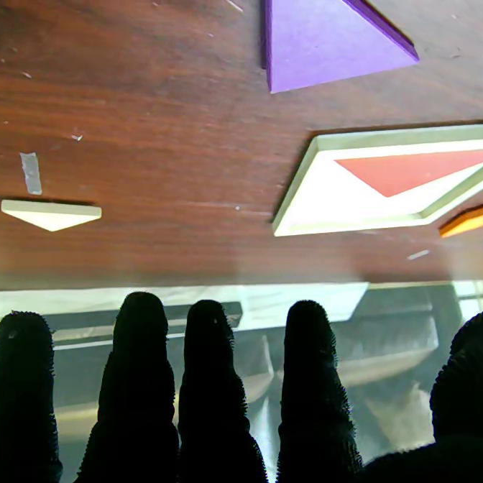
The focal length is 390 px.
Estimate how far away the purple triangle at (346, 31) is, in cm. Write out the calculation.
Real size ≈ 5.0 cm
Edges: (267, 47), (389, 23)
Size in pixels = √((389 − 267)² + (47 − 23)²) = 124 px
Distance from the camera = focal length × real size / size in pixels = 390 × 5.0 / 124 = 15.7 cm
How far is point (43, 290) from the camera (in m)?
0.582
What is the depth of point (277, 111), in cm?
21.4
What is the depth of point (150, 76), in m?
0.179
